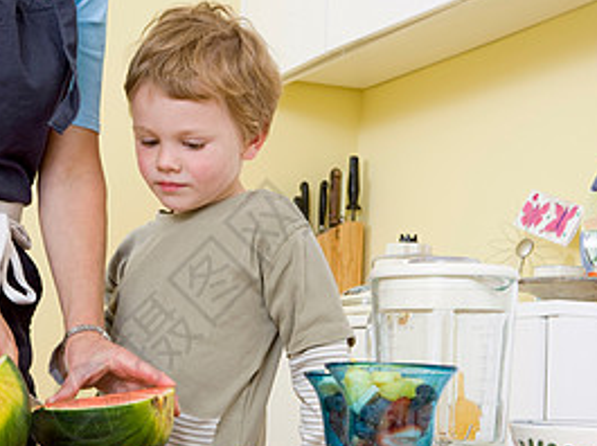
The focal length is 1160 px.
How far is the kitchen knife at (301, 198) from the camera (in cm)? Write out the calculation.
Edges: (307, 181), (307, 220)
Real size across the view: about 14.4 cm
Size in pixels = 220 - 181 = 39 px
Distance = focal length * real size / size in pixels = 1160 * 14.4 / 39 = 428.3 cm
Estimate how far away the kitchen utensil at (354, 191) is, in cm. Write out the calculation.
Edges: (353, 155), (353, 220)
Real size across the view: about 23.0 cm
Size in pixels = 220 - 155 = 65 px
Distance = focal length * real size / size in pixels = 1160 * 23.0 / 65 = 410.5 cm
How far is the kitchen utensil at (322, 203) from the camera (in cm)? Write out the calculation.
Edges: (323, 180), (322, 231)
Real size across the view: about 18.6 cm
Size in pixels = sqrt((323 - 322)^2 + (231 - 180)^2) = 51 px
Distance = focal length * real size / size in pixels = 1160 * 18.6 / 51 = 423.1 cm
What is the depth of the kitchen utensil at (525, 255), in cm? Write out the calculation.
Edges: (533, 239), (518, 272)
Real size across the view: about 10.5 cm
Size in pixels = sqrt((533 - 518)^2 + (272 - 239)^2) = 36 px
Distance = focal length * real size / size in pixels = 1160 * 10.5 / 36 = 338.3 cm
